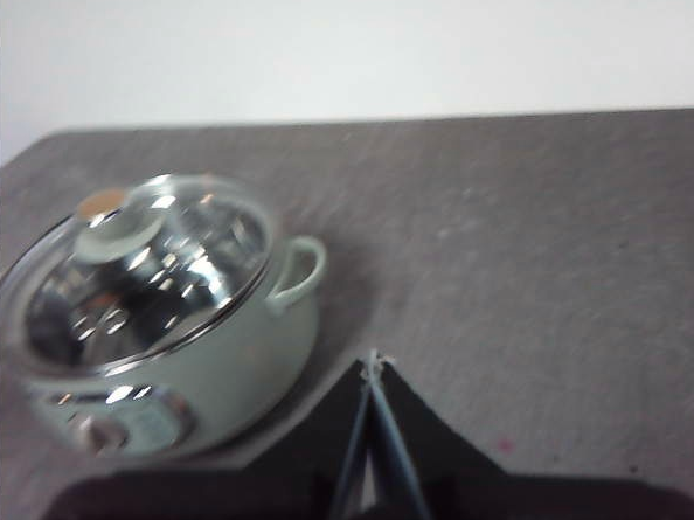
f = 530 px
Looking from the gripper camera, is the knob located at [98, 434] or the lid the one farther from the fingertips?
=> lid
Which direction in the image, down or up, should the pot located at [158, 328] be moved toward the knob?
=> down
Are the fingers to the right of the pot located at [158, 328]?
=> yep
